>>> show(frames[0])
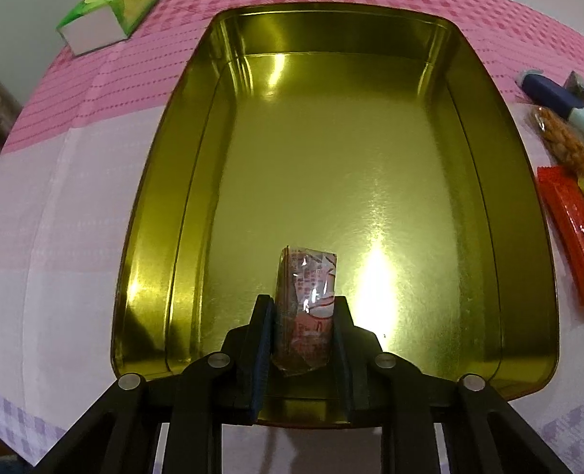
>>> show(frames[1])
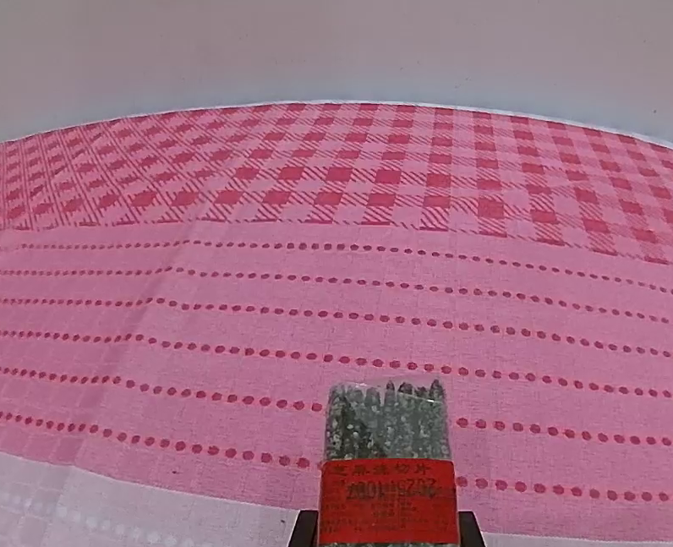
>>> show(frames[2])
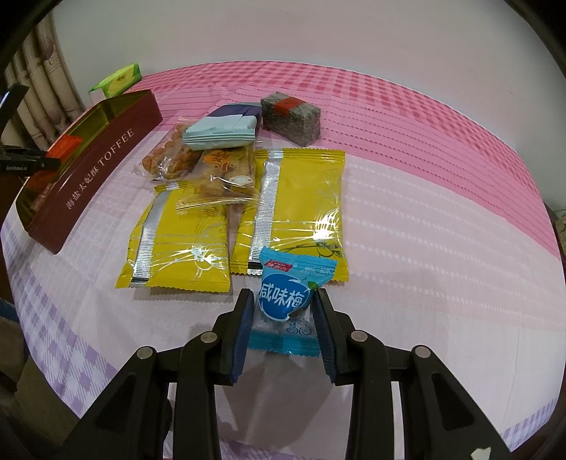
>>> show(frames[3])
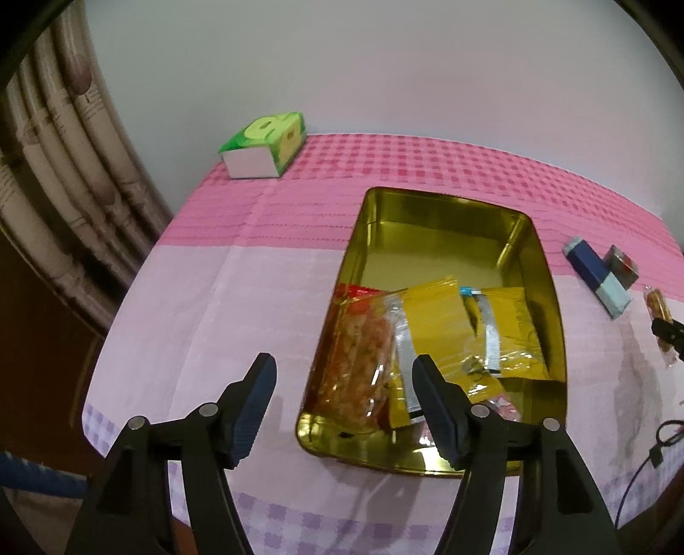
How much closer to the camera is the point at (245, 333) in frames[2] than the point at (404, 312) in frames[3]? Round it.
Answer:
9 cm
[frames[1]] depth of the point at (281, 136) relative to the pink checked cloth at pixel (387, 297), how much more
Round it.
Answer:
13 cm
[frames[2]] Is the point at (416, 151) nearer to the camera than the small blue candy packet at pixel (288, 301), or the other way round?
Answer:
The small blue candy packet at pixel (288, 301)
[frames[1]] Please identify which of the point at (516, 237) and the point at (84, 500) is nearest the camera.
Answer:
The point at (84, 500)
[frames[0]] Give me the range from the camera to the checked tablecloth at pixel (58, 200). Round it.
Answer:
17 cm
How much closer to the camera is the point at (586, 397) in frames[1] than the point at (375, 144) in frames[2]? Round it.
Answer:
5 cm
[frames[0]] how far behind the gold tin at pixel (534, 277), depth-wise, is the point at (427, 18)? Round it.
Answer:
5 cm
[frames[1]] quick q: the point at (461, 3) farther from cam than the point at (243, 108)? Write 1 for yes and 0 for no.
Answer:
0
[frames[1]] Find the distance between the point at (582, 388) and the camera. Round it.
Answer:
15 cm
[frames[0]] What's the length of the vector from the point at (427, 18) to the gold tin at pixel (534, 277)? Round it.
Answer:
18 cm
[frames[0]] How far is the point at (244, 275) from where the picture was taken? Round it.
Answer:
15 cm
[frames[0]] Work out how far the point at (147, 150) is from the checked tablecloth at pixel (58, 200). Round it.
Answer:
9 cm
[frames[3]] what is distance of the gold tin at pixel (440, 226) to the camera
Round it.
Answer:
27 cm
